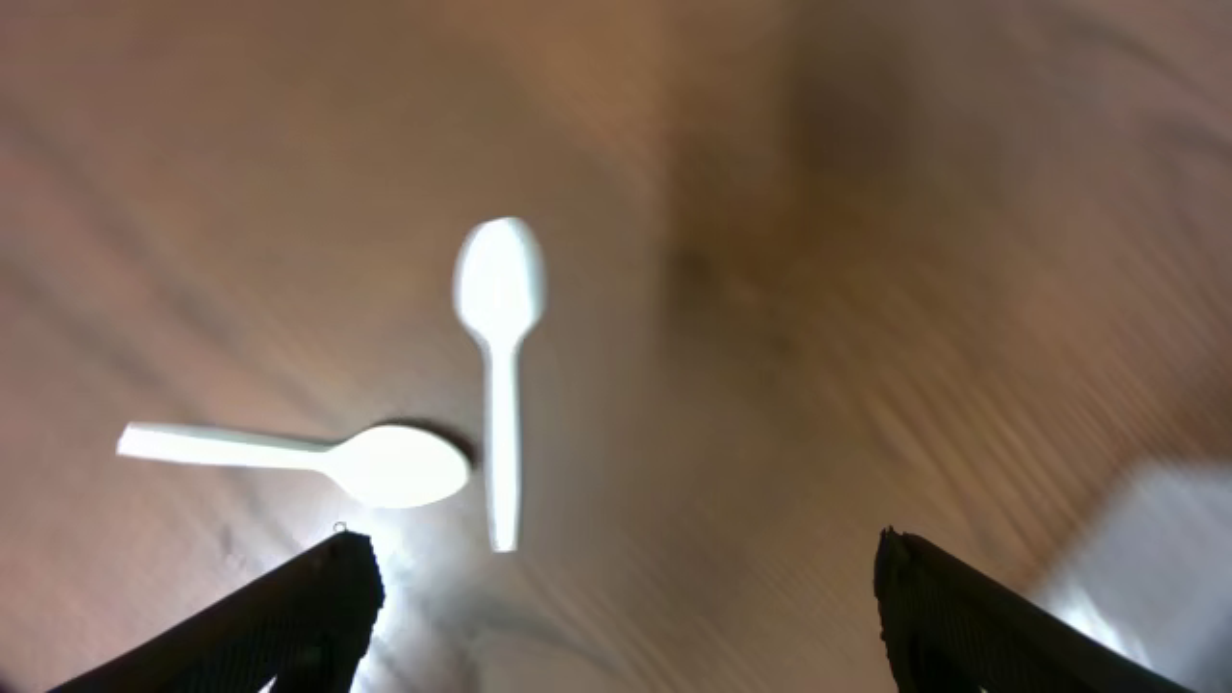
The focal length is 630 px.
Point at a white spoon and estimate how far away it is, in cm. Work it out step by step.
Location: (497, 276)
Endpoints: (500, 220), (500, 551)
Apparent size = 551 - 220 = 331 px
Actual size: about 16.9 cm
Distance = focal length * actual size / apparent size = 630 * 16.9 / 331 = 32.2 cm
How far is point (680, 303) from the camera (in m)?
0.330
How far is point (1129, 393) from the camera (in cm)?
35.5
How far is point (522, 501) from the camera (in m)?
0.320
